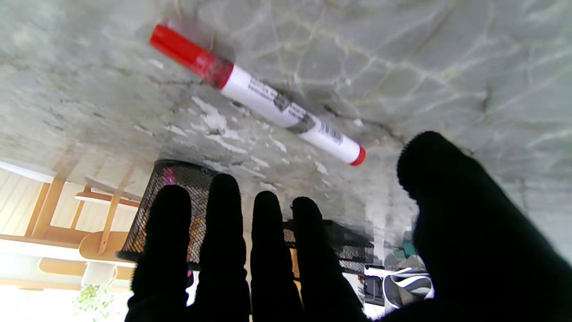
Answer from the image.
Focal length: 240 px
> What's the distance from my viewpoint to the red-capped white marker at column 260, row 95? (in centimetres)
11.5 centimetres.
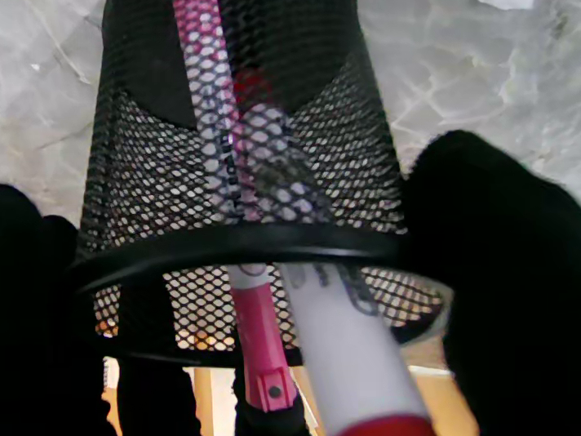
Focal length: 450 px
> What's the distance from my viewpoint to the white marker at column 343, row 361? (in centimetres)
6.7 centimetres.
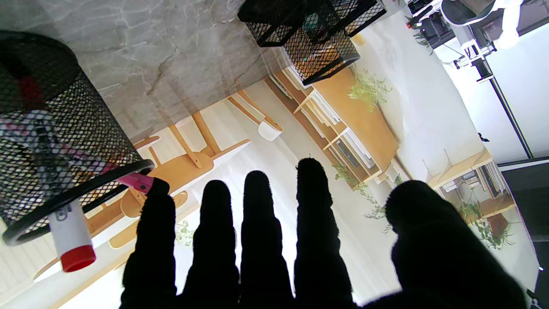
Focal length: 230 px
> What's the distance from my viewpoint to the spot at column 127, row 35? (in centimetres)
17.9 centimetres.
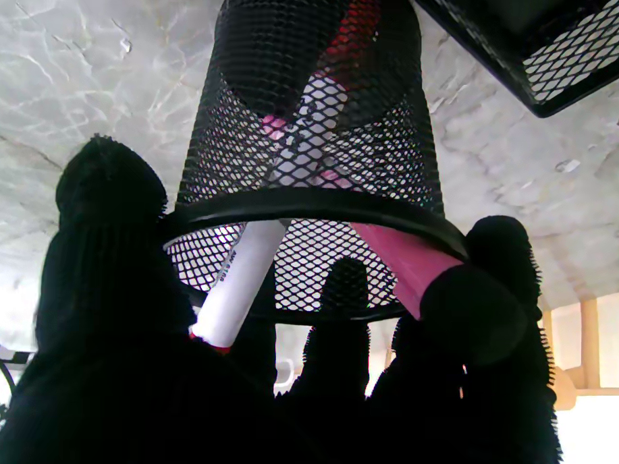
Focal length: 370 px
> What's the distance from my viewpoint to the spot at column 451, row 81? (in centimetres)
15.8 centimetres.
